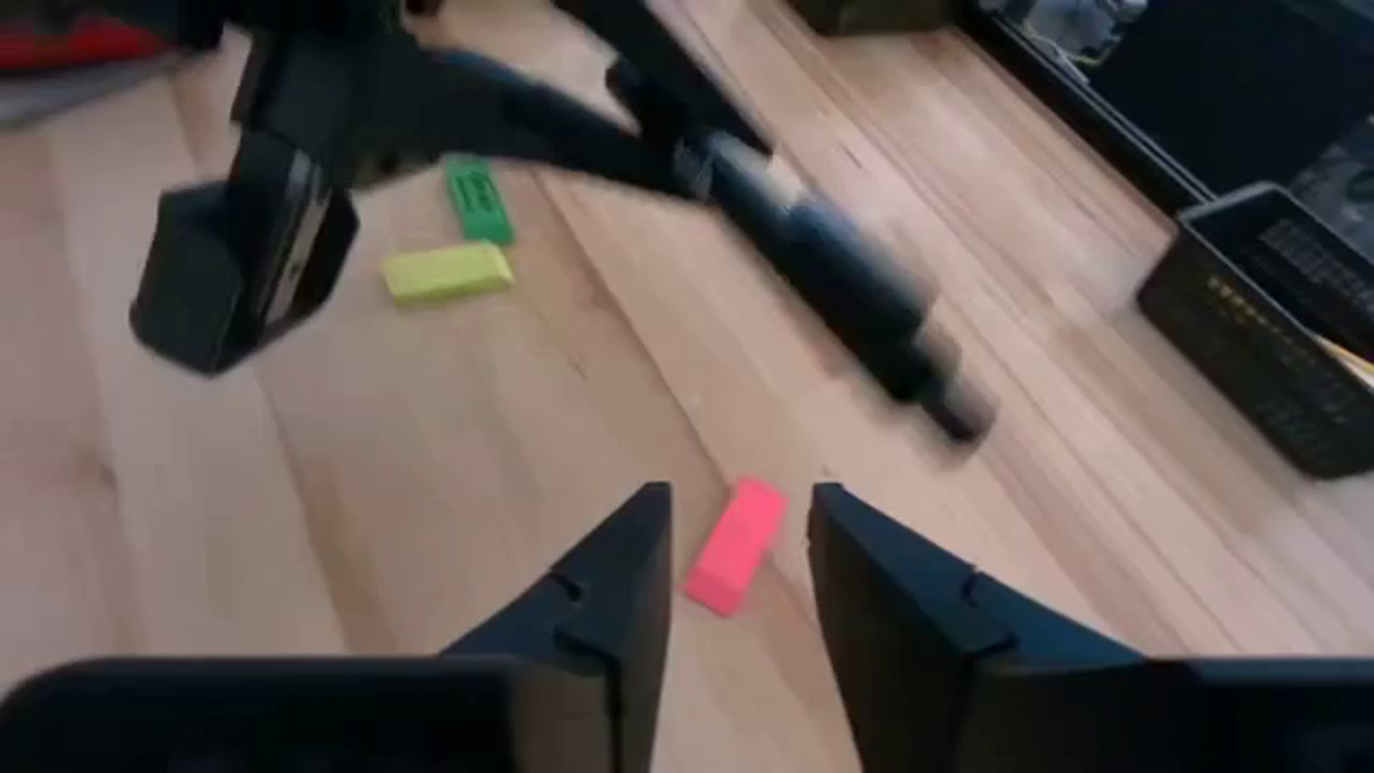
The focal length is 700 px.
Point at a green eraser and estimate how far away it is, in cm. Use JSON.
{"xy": [475, 192], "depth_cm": 31.1}
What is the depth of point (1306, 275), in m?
0.394
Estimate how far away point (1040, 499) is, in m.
0.300
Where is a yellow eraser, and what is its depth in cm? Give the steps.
Pixel: (464, 269)
Opposite edges: (386, 282), (507, 264)
Size in the image = sqrt((507 - 386)**2 + (282 - 264)**2) = 122 px
Actual size ~ 4.8 cm
Distance from the camera = focal length * actual size / size in the image = 700 * 4.8 / 122 = 27.5 cm
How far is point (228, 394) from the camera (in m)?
0.240
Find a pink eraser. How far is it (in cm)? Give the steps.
Pixel: (741, 535)
Opposite edges: (706, 607), (767, 486)
Size in the image = sqrt((767 - 706)**2 + (607 - 486)**2) = 136 px
Actual size ~ 5.0 cm
Distance from the camera = focal length * actual size / size in the image = 700 * 5.0 / 136 = 25.7 cm
